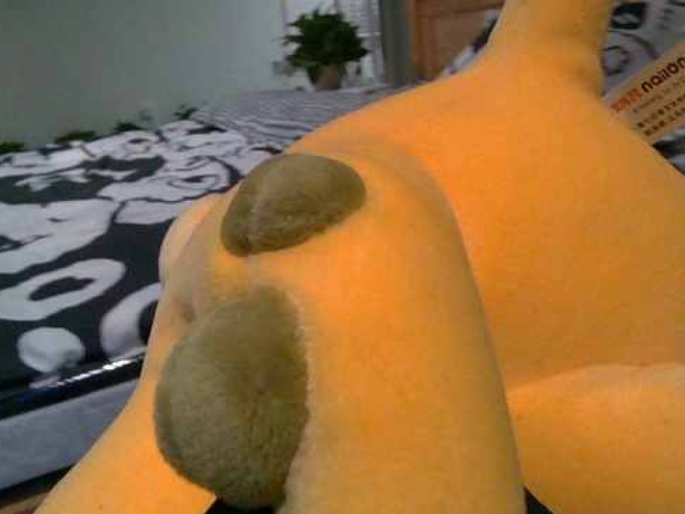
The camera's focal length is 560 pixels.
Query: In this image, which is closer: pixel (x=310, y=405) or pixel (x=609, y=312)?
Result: Pixel (x=310, y=405).
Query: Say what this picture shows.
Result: A close-up of a yellow-orange plush toy with olive-brown patches, in front of a bed with black-and-white bedding.
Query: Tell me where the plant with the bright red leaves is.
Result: The plant's leaves are green; it's at the top, left of centre.
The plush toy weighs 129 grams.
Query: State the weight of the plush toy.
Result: 129 grams
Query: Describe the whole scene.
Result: A yellow-orange plush toy with two fuzzy olive-brown patches fills much of the view, with a printed tag at its right. Behind it is a bed with black-and-white patterned bedding and a striped grey cloth or pillow. A leafy green plant stands in the background near a pale wall.
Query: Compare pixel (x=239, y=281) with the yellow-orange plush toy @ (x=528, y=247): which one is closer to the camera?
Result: Pixel (x=239, y=281).
